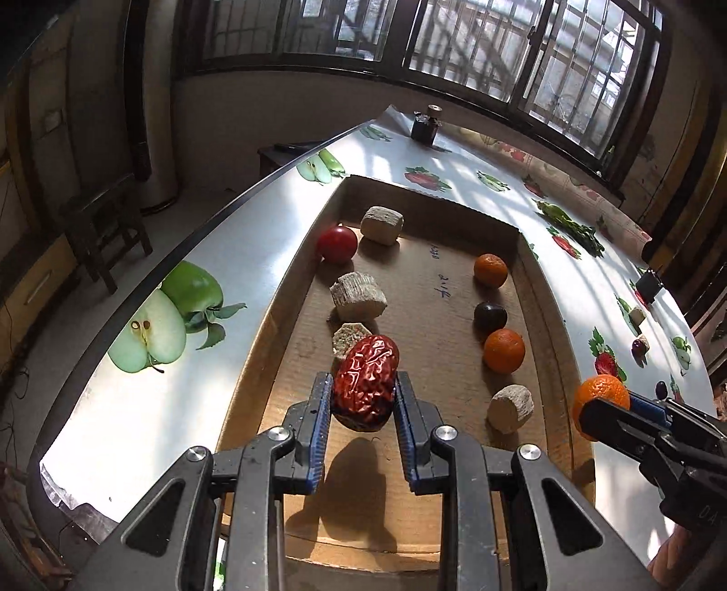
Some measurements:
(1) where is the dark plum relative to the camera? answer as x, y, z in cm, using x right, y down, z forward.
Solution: (9.5, 0.8, 19.3)
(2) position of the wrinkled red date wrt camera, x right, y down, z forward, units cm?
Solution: (0.2, 2.9, 10.5)
